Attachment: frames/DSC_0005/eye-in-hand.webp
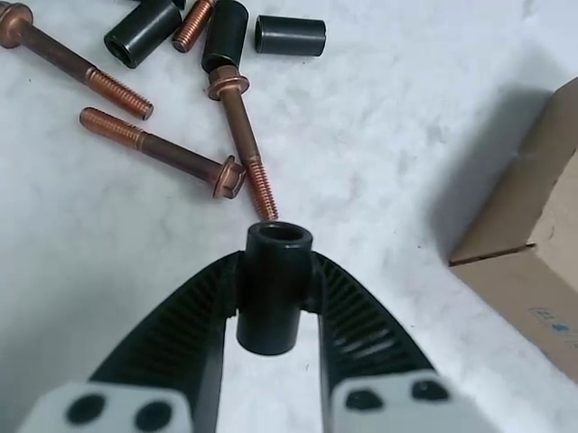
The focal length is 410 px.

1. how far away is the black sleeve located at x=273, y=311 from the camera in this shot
12cm
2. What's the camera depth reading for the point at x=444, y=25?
25cm
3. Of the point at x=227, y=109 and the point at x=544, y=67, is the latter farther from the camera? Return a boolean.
true
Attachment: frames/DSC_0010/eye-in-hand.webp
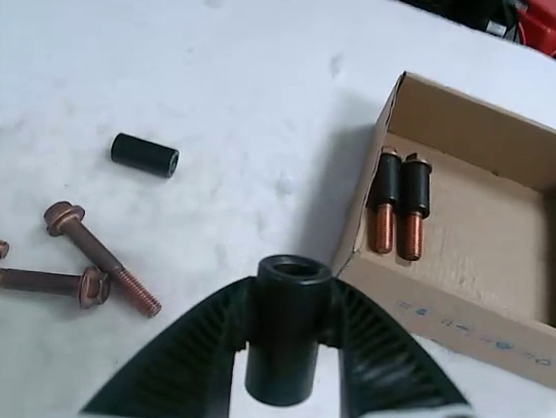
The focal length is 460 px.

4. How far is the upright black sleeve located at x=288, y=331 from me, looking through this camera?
12cm
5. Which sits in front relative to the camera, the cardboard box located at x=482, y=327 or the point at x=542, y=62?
the cardboard box located at x=482, y=327
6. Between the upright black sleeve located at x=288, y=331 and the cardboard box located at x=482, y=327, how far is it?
14cm
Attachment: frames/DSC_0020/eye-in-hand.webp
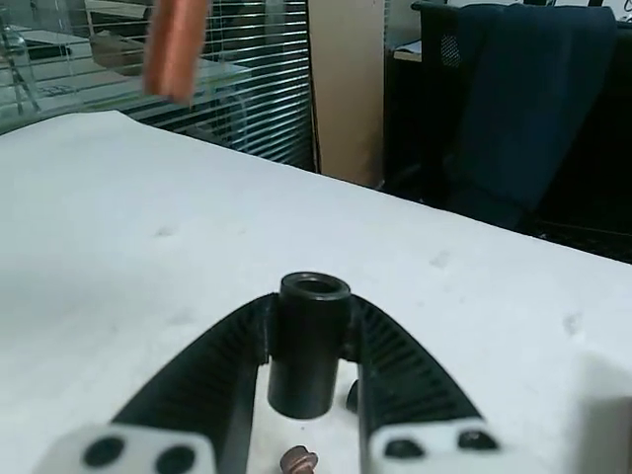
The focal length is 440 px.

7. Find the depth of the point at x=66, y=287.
33cm
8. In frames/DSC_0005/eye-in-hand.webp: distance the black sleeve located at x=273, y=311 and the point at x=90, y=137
12cm
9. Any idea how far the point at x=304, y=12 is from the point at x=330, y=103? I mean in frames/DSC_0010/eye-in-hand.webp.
10cm
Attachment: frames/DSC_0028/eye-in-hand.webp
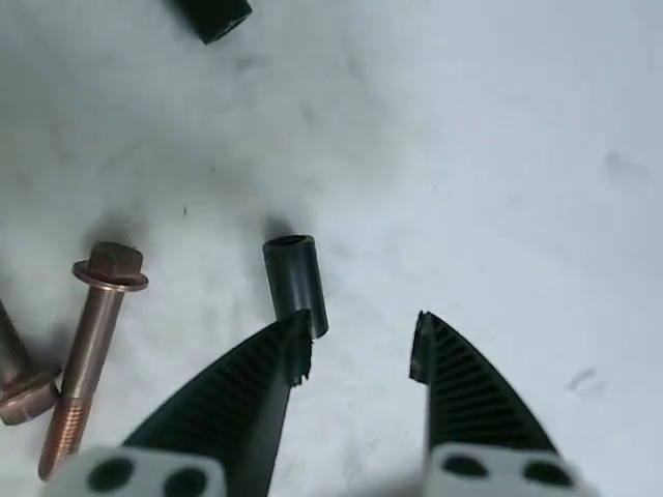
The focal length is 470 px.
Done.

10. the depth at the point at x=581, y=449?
23cm
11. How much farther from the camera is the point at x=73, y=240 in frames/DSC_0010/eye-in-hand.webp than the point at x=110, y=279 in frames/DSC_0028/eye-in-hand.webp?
11cm
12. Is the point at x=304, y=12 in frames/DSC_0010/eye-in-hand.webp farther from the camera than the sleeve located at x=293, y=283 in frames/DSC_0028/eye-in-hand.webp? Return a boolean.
true
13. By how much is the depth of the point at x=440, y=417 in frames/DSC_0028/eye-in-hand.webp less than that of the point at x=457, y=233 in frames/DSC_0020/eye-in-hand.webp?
34cm
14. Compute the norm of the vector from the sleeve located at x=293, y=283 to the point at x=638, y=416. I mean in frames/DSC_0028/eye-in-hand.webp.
22cm
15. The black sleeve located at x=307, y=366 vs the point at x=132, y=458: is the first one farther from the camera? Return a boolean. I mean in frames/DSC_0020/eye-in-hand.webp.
true
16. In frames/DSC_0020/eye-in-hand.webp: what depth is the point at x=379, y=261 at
37cm
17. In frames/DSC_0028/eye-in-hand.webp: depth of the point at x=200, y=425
9cm
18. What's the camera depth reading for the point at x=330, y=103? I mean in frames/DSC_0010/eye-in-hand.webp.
33cm
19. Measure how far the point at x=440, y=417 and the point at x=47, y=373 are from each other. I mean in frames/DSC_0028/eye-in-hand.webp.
10cm
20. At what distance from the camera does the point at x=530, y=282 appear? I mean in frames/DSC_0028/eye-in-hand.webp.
20cm
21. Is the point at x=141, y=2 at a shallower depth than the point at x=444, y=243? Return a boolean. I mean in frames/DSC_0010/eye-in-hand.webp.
false
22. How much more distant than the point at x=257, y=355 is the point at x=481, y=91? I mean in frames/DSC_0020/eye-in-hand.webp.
40cm
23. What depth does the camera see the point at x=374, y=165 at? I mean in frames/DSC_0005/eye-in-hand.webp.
21cm
